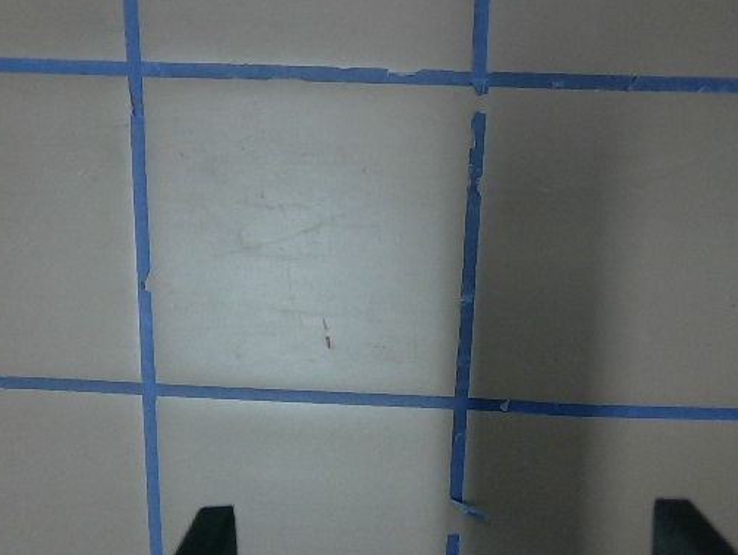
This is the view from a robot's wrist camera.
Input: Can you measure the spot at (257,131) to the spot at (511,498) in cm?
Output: About 34 cm.
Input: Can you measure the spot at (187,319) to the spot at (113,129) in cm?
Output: About 15 cm.
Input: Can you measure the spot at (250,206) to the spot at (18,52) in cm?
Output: About 19 cm.
